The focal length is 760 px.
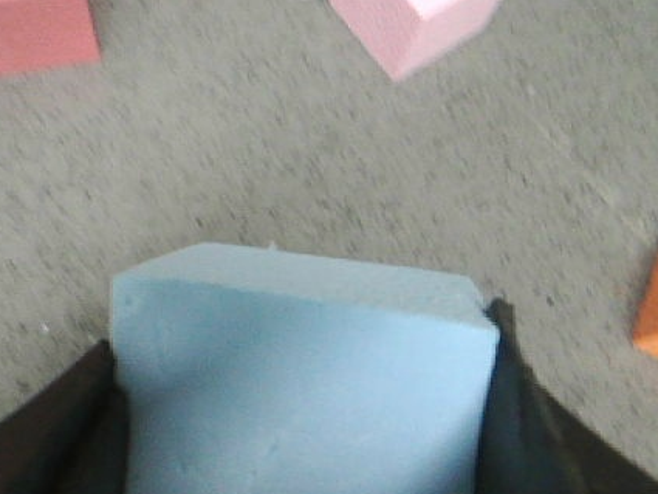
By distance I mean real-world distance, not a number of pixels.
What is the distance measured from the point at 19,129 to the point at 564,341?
28.0 centimetres

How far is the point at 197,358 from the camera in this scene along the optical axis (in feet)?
0.352

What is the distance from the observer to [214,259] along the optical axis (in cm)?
13.0

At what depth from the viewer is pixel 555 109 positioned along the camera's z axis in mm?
407

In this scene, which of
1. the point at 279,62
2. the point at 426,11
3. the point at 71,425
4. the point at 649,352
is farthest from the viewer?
the point at 279,62

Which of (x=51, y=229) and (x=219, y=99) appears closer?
(x=51, y=229)

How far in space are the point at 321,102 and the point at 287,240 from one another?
7.7 centimetres

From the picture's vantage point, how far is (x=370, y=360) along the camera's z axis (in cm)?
10.5

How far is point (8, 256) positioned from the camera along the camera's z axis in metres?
0.343

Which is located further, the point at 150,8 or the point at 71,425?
the point at 150,8

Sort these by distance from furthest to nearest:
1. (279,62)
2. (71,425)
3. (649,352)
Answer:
(279,62), (649,352), (71,425)

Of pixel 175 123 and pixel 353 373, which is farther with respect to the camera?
pixel 175 123

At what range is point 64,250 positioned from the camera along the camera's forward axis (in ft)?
1.139

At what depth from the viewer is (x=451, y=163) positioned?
1.274 feet

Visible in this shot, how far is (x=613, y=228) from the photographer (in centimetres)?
38.9

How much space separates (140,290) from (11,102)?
29.8 centimetres

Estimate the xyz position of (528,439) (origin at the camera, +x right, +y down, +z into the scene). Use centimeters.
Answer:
(2.4, 2.3, 9.4)

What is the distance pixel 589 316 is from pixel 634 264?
0.038 metres

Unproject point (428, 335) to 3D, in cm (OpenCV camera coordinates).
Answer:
(1.4, 1.2, 10.5)

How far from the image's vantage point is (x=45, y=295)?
0.340 meters

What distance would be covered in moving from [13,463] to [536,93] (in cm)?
37.4

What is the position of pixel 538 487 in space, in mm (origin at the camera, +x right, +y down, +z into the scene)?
(24, 28, 90)

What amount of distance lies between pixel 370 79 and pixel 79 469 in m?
0.327
